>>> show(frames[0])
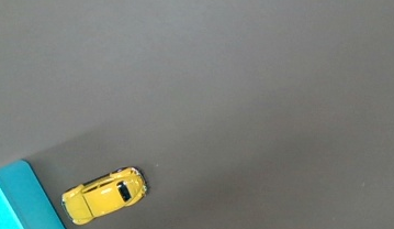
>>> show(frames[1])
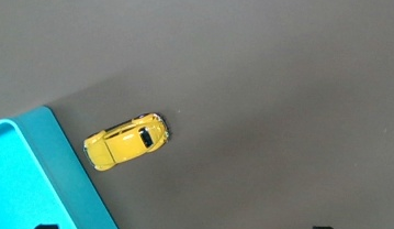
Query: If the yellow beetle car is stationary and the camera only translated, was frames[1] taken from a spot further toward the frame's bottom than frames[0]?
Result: yes
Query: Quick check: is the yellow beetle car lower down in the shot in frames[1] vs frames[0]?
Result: no
